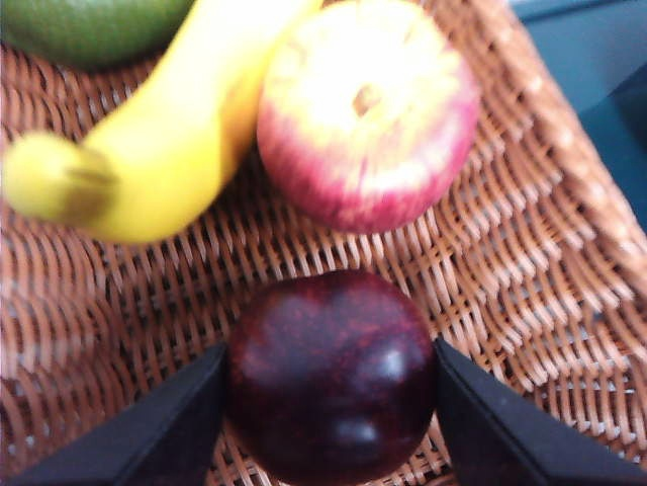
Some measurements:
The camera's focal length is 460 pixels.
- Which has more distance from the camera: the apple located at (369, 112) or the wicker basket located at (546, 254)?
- It would be the wicker basket.
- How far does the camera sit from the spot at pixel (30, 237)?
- 14.4 cm from the camera.
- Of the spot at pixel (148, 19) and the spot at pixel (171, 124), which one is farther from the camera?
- It would be the spot at pixel (148, 19).
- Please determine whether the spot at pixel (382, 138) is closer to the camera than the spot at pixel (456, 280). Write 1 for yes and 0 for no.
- 1
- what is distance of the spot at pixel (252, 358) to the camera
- 11.1 cm, roughly.
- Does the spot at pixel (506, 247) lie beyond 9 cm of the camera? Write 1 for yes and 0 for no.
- 1
